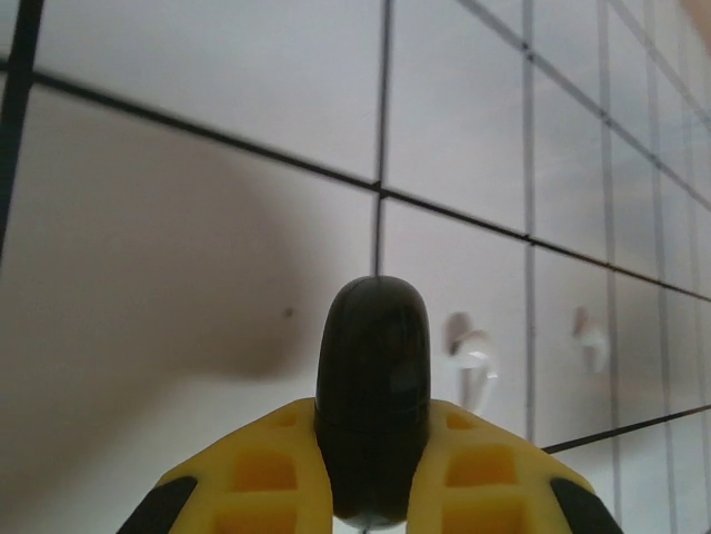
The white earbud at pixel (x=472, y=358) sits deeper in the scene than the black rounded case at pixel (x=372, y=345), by ten centimetres.
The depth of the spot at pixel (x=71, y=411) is nine centimetres.
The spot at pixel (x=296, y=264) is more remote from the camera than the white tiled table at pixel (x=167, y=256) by two centimetres.
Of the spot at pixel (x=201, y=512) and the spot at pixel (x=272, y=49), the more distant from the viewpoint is the spot at pixel (x=272, y=49).
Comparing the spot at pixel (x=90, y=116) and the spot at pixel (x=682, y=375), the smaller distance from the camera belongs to the spot at pixel (x=90, y=116).
